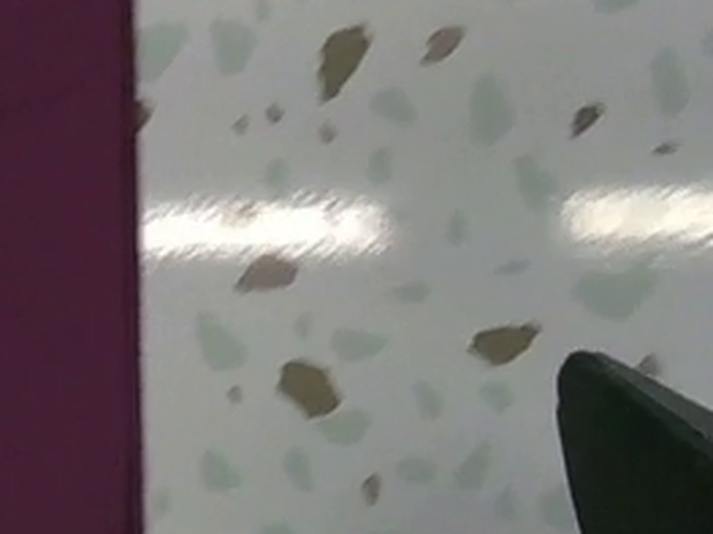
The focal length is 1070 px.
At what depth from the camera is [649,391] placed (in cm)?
13.0

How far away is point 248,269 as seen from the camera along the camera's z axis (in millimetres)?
339

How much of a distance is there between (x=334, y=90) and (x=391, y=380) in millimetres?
91

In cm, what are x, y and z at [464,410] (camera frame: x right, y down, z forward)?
(3.1, 4.1, 31.4)

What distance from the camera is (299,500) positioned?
32.9cm

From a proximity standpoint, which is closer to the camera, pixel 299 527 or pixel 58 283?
pixel 299 527

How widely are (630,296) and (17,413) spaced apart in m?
0.208

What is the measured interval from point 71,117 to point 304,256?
0.328 feet

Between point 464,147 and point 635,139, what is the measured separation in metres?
0.048

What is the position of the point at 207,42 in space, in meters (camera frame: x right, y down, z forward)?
(-0.049, -0.074, 0.348)

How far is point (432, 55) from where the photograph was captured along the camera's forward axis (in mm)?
321

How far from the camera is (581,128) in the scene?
1.002 feet

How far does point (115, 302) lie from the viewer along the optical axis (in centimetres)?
35.3

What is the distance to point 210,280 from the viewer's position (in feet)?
1.127

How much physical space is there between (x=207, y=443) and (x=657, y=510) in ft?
0.784

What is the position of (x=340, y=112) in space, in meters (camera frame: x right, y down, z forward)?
(-0.006, -0.048, 0.331)

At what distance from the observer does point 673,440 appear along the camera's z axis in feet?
0.375

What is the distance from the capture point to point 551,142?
0.308 meters

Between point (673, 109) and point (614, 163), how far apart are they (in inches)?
0.83
